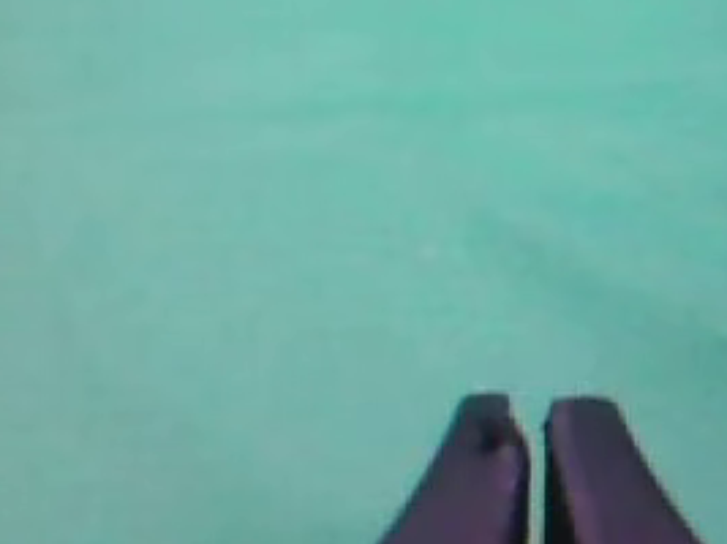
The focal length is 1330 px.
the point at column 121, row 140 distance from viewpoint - 0.388 metres
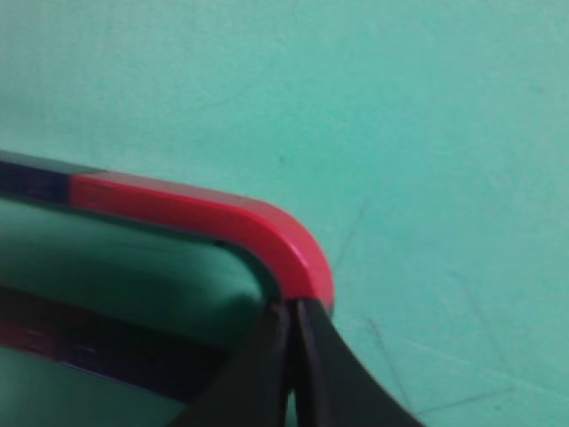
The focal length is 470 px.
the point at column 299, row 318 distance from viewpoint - 0.103 metres
